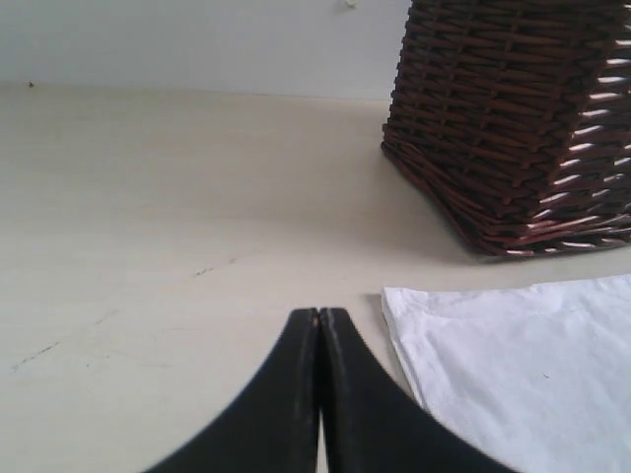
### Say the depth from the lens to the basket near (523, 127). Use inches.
15 in

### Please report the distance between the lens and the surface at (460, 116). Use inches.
16 in

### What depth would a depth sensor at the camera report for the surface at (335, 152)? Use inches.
21 in

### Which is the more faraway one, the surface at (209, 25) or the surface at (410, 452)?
the surface at (209, 25)

